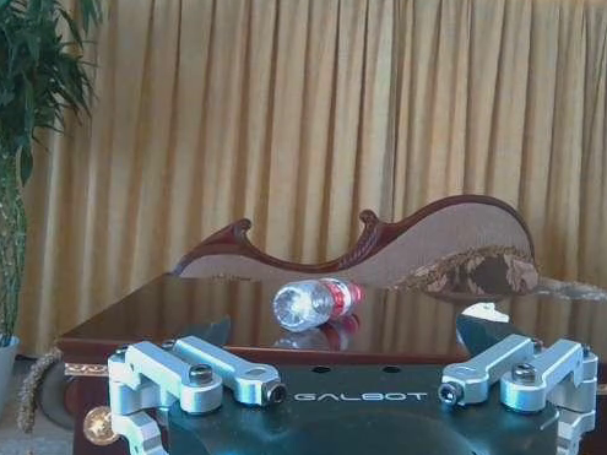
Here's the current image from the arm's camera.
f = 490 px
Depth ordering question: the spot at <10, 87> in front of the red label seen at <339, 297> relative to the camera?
no
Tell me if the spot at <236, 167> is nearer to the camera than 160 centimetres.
no
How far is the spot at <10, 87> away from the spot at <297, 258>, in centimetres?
156
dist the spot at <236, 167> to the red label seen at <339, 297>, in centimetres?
212
